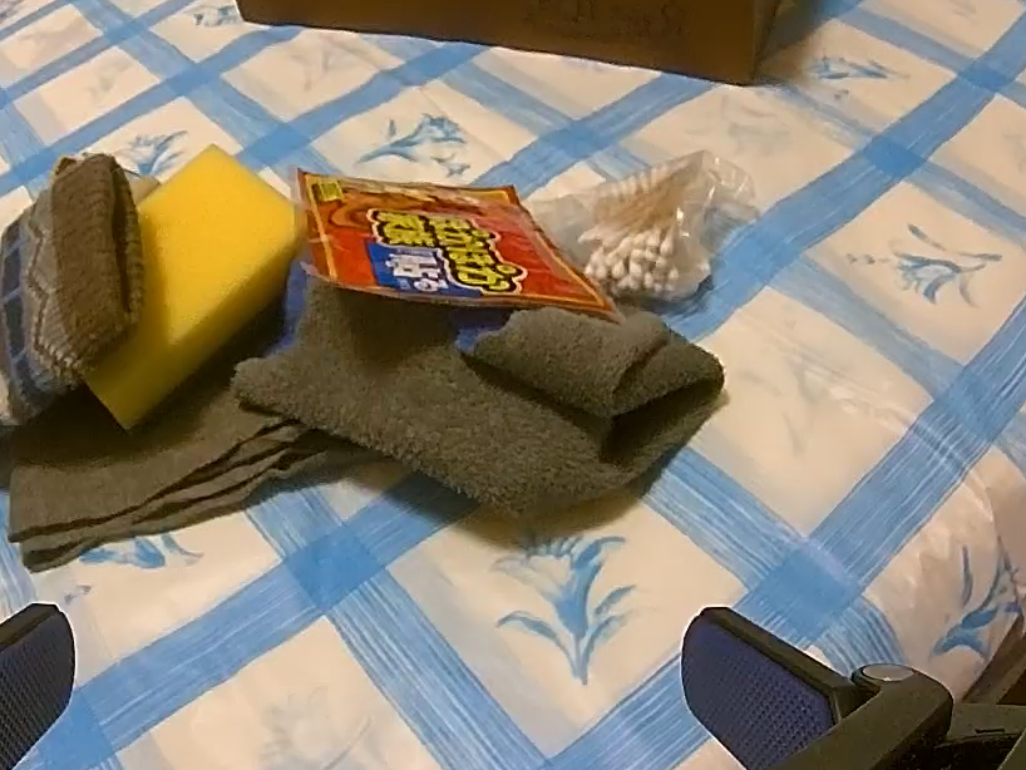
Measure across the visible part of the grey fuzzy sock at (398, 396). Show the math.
True size ≈ 17.3 cm
Edges: (234, 381), (699, 426)
Apparent size = √((699 − 234)² + (426 − 381)²) = 467 px
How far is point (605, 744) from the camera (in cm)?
26.4
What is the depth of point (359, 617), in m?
0.31
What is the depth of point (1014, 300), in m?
0.33
